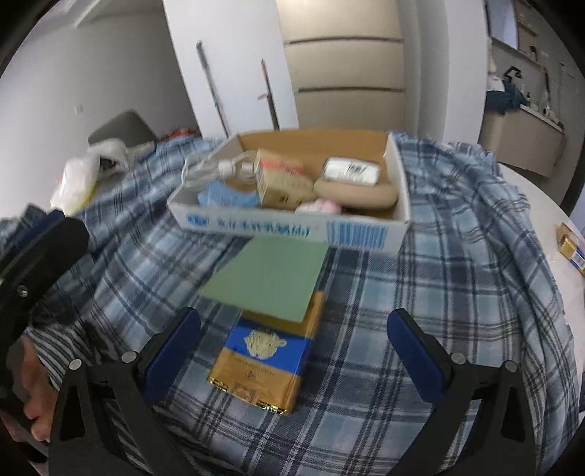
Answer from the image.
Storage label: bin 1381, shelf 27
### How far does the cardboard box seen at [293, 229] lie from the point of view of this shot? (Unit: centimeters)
19.2

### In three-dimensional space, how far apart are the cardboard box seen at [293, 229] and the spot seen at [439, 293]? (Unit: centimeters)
13.5

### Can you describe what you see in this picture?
A patterned cloth covers a surface holding an open box of assorted items, with a green flat piece and a gold-and-blue pack in front of it and dark gripper fingers at the edges.

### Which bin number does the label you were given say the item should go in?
It should go in bin 1381.

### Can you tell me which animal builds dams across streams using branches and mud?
The beaver

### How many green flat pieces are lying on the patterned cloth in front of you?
Just one

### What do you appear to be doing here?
Reaching to pick up a small item

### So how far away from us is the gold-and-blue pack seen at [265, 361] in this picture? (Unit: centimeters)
12.3

